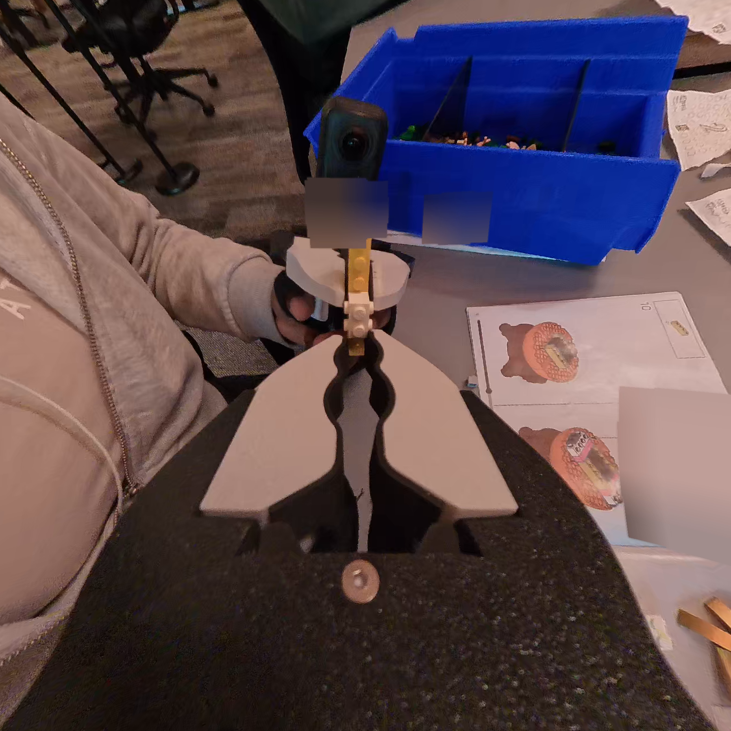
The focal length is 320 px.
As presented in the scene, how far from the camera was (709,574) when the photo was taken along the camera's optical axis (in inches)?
7.81

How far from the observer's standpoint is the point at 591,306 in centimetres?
28.4

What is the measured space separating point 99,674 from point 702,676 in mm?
295

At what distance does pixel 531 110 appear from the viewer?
360 mm

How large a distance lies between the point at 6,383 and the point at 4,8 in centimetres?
472.6

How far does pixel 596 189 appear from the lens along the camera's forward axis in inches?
9.03

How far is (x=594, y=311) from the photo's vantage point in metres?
0.282

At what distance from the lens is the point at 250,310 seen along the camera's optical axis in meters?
0.288

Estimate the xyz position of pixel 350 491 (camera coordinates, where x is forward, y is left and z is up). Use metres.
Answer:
(0.249, 0.012, -0.099)

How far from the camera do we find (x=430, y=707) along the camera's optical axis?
0.127 ft

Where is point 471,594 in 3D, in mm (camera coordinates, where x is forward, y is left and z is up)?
(49, -16, -35)

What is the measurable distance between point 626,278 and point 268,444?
1.152 ft

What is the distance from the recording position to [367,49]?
47.4 cm

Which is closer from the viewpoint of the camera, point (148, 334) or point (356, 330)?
point (356, 330)

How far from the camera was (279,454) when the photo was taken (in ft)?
0.245

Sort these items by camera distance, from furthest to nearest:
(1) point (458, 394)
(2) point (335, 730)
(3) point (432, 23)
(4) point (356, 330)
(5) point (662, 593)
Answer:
(3) point (432, 23), (5) point (662, 593), (4) point (356, 330), (1) point (458, 394), (2) point (335, 730)

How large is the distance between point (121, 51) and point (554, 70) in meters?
2.404

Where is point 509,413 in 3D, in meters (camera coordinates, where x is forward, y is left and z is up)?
(0.257, -0.115, -0.039)

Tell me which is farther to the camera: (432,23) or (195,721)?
(432,23)

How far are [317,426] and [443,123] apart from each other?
0.386 m

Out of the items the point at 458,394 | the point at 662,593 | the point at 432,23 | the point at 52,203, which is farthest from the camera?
the point at 432,23

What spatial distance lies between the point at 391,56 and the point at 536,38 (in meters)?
0.154

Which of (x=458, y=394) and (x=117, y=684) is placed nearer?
(x=117, y=684)
